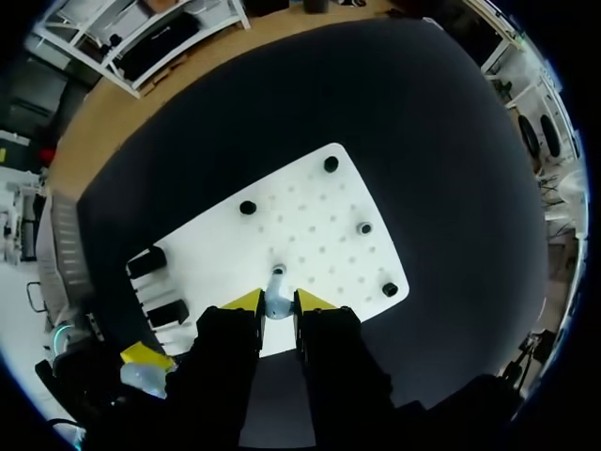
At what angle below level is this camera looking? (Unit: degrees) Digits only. 86
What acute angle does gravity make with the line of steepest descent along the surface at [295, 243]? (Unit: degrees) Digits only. 90
